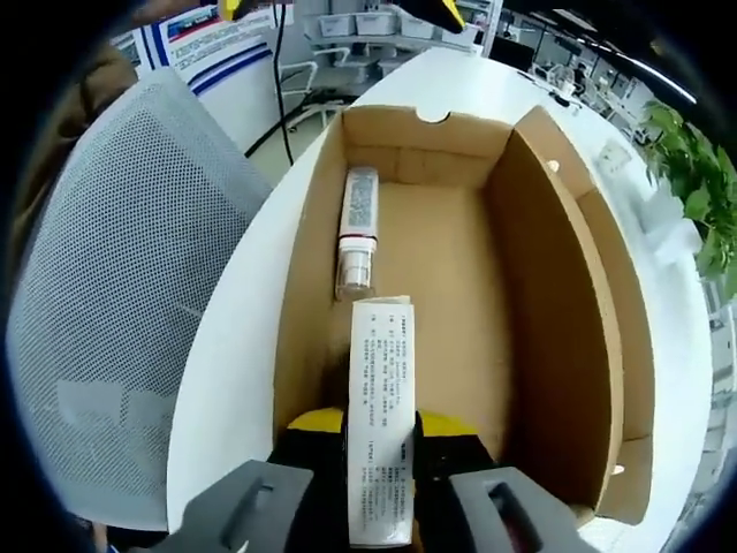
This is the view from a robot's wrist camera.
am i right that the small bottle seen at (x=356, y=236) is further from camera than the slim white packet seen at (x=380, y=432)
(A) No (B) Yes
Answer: B
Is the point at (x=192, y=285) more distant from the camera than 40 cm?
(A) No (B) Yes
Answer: A
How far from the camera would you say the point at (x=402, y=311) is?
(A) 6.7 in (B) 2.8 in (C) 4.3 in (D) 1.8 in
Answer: C
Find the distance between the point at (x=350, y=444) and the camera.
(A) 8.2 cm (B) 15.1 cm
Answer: A
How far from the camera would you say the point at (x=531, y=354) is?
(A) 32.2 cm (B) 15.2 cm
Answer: B
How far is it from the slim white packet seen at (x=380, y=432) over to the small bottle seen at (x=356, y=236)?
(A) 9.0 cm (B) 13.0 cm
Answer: B
